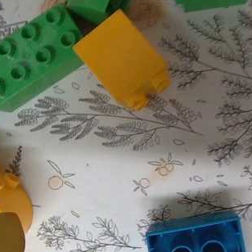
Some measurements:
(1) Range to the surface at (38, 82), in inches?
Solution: Somewhere near 7.4in.
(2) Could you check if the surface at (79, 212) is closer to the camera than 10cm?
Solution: No.
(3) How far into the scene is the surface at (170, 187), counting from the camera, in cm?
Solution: Approximately 18.5cm.
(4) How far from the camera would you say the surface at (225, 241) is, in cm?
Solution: 16.4cm, roughly.
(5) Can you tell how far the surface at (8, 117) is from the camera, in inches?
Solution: It's 8.1in away.
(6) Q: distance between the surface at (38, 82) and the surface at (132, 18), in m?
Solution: It's about 0.067m.
